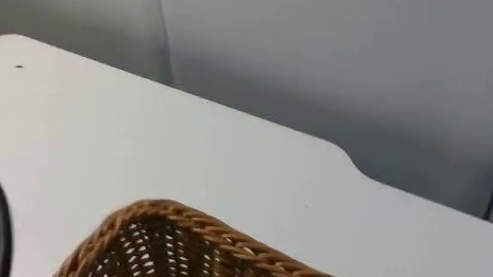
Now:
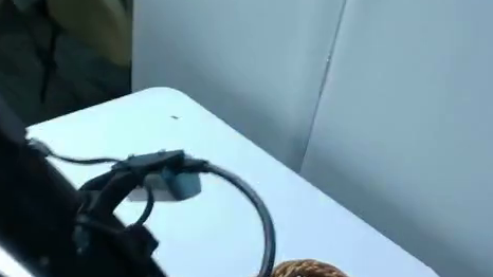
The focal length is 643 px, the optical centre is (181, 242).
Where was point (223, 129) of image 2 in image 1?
[71, 61]
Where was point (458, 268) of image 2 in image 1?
[357, 127]
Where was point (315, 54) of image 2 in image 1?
out of view
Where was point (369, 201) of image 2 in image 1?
[249, 87]
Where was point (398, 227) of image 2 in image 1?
[286, 105]
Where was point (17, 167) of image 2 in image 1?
moved
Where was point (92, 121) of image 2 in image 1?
out of view
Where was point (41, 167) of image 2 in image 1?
moved
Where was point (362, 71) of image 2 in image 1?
out of view
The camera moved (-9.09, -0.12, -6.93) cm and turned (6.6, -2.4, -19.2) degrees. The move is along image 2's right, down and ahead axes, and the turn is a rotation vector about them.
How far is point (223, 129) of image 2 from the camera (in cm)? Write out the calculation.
Same point in image 1: (71, 61)
Lens distortion: small
Corrected for the turn = (71, 61) rotated by (-6.6, 2.4, 19.2) degrees = (152, 117)
Parallax in x = 152 - 223 = -71 px
Pixels from centre = 152 - 181 = -29 px
Depth = (focal length * move right - pixels from centre * move ahead) / parallax = (643 * (-9.09) - (-29) * (-6.93)) / (-71) = (-5844.87 - 200.97) / (-71) = -6045.84 / (-71) = 85.2 cm
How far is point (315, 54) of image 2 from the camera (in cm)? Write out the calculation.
Same point in image 1: out of view, so can't triangulate
Depth by eye: about 80.0 cm
